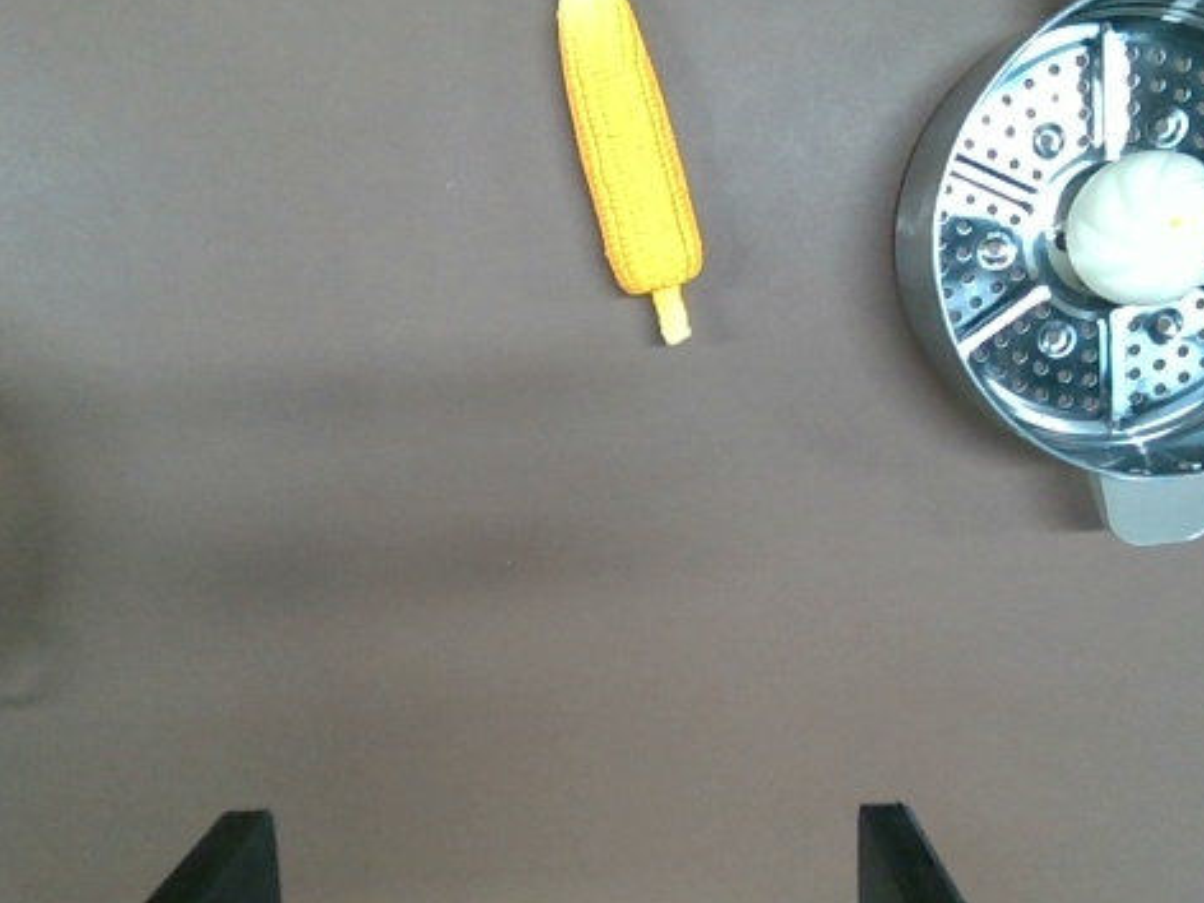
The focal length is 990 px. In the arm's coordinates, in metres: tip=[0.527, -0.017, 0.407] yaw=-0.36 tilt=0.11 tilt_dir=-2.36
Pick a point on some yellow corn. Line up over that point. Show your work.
Yellow corn: at (616, 100)
Where the gripper would land: (640, 417)
Error right in the image ≈ -0.008 m
Error up in the image ≈ 0.166 m
Image right, in the arm's axes = (cos(yaw), sin(yaw)) = (cos(-0.36), sin(-0.36)) = (0.936, -0.352)
Image up, in the arm's axes = (-sin(yaw), cos(yaw)) = (0.352, 0.936)
Move = error right × image right + error up × image up = -0.008 × (0.936, -0.352) + 0.166 × (0.352, 0.936) = (0.051, 0.158) m
New position = tip + move = (0.527, -0.017) + (0.051, 0.158) = (0.578, 0.141) m
Distance to move = √(0.051² + 0.158²) = 0.166 m
Lined up already (within 0.02 m)? 0.166 ≥ 0.02, so no
